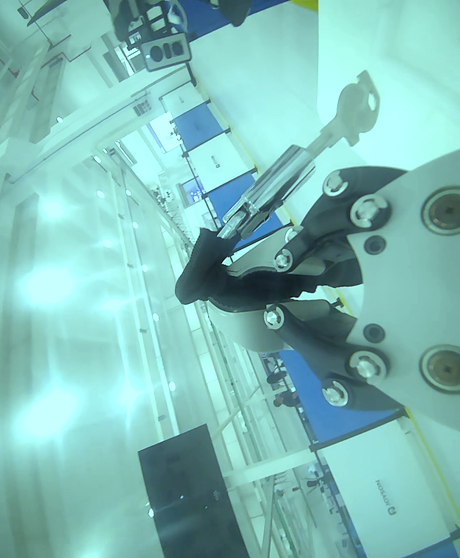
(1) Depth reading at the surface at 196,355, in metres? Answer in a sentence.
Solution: The camera is 5.56 meters from the surface at 196,355.
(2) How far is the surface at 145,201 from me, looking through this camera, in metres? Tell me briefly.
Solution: Somewhere near 6.54 meters.
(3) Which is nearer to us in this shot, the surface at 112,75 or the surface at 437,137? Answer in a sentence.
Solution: The surface at 437,137 sits closer.
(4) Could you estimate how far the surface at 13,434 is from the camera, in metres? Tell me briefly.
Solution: Roughly 2.51 meters from the viewpoint.
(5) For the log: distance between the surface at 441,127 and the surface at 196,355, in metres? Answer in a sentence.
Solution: My estimate is 5.79 meters.
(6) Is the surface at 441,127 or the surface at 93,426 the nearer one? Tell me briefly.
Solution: Looks like the surface at 441,127.
